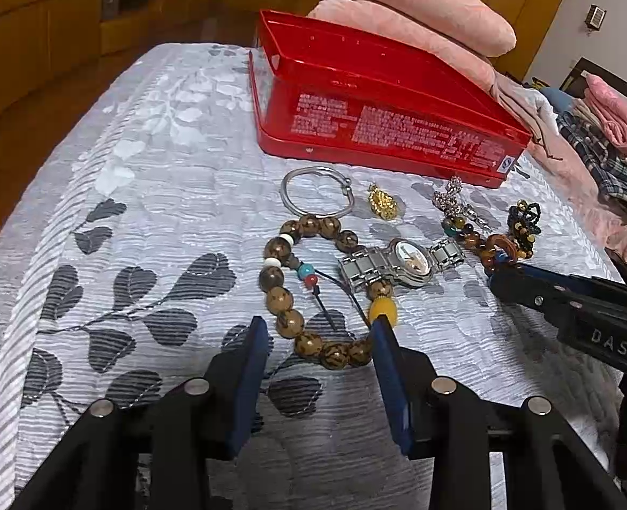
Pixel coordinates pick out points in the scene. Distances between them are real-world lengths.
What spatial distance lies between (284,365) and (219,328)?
0.030m

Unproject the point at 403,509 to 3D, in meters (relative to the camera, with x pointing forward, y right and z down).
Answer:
(0.093, 0.033, 0.097)

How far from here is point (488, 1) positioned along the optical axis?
2.166 metres

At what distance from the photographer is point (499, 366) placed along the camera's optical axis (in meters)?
0.149

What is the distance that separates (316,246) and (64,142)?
189 mm

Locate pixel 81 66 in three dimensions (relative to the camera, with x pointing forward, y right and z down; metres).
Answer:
(1.145, -1.186, -0.931)

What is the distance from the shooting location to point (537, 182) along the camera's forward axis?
348mm

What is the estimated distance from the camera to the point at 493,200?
0.897 ft

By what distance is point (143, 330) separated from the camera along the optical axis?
11.5cm

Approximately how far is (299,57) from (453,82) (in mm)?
199

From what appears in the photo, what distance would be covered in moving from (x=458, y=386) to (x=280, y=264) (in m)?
0.096

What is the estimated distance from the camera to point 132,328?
0.373 feet

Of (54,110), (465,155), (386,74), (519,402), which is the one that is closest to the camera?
(519,402)

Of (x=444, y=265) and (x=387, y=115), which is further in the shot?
(x=387, y=115)

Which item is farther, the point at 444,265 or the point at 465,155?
the point at 465,155

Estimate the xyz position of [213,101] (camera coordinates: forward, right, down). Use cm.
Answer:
(24.7, -8.5, -12.8)

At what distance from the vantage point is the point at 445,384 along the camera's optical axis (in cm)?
7.4

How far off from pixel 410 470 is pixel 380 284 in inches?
3.41

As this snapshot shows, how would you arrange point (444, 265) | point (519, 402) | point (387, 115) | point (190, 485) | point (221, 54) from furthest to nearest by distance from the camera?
1. point (221, 54)
2. point (387, 115)
3. point (444, 265)
4. point (519, 402)
5. point (190, 485)

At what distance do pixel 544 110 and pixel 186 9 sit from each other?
7.916 ft

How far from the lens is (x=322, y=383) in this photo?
0.123 meters

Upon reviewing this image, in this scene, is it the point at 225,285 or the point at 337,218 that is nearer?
the point at 225,285

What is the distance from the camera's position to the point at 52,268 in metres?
0.115
